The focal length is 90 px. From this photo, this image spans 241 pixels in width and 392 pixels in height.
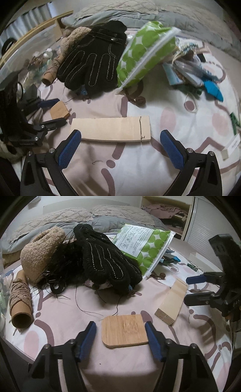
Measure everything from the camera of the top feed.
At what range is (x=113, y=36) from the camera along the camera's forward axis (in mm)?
207

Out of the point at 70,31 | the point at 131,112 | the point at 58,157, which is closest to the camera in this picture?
the point at 58,157

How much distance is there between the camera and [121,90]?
0.179 metres

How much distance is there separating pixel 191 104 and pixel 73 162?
0.232m

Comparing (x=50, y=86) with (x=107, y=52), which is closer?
(x=107, y=52)

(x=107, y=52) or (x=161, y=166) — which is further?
(x=107, y=52)

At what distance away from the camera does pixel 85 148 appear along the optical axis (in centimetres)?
12.7

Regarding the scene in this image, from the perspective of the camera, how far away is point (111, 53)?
192 mm

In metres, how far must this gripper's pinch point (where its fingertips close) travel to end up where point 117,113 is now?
0.034

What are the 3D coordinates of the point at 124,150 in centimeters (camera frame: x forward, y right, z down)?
(12.1, 0.5, 6.7)

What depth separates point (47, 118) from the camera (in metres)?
0.171

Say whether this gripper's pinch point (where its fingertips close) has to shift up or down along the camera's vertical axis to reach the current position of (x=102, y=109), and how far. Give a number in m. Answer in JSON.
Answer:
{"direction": "up", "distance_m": 0.026}

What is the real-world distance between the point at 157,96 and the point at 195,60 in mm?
185

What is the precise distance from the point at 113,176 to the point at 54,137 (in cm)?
13.3

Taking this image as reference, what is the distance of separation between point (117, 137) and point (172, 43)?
0.461 ft

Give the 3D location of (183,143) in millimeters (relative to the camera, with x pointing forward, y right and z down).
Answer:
(110, 95, 60)

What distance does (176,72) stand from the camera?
0.158 metres

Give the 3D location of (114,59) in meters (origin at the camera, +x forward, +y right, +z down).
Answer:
(0.189, -0.015, -0.098)

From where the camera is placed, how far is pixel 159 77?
186 mm

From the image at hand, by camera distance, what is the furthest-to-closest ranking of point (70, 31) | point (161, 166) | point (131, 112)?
point (70, 31) > point (131, 112) > point (161, 166)

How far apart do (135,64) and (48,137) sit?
0.218 metres

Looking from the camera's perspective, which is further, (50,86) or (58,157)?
(50,86)

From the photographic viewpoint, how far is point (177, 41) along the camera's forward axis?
0.637 ft

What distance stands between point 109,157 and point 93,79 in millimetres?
135

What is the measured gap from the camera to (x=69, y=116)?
16.4 cm

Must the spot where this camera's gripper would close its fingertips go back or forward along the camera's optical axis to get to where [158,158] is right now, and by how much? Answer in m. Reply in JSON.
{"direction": "back", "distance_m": 0.023}

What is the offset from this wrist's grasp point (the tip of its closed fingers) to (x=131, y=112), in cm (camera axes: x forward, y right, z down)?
(2.3, 1.5, -2.2)
